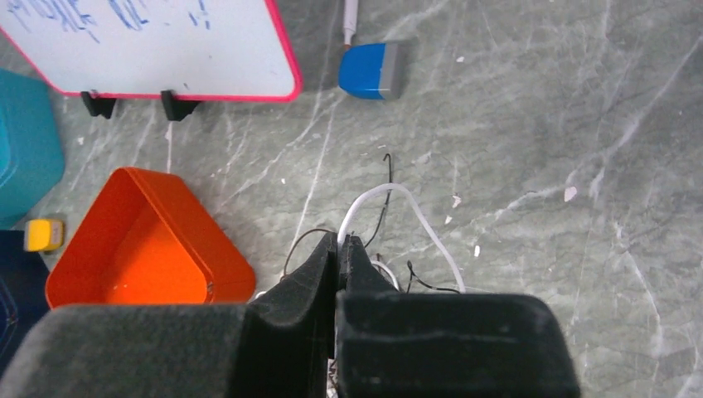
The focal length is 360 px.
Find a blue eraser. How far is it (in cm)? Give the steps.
Pixel: (372, 62)
Endpoints: (339, 71), (401, 71)
Size in the image = 401 - 339 = 62 px
Actual size ≈ 5.4 cm
Depth = focal length * actual size / size in the image = 360 * 5.4 / 62 = 31.4 cm
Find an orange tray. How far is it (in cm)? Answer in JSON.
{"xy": [152, 254], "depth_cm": 41.0}
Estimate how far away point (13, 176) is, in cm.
46.3
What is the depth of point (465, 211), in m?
0.277
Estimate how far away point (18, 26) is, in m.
0.406
